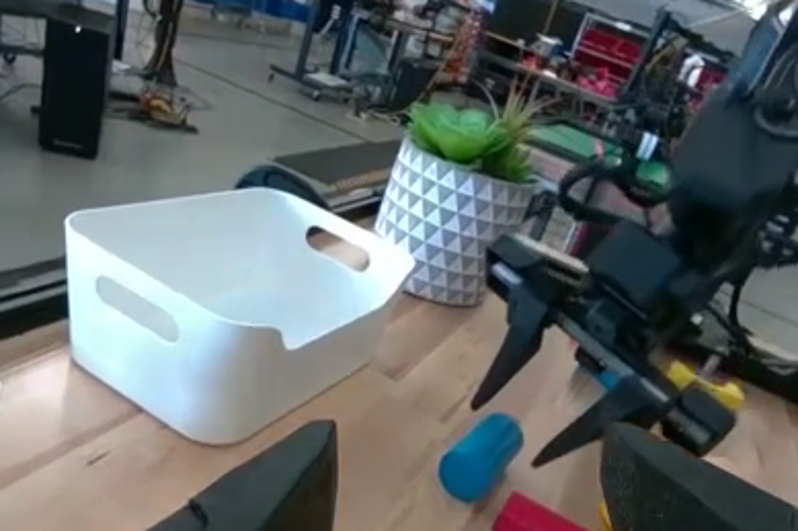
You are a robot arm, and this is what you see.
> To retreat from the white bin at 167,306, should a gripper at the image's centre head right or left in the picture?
Right
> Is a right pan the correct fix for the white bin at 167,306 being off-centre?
No
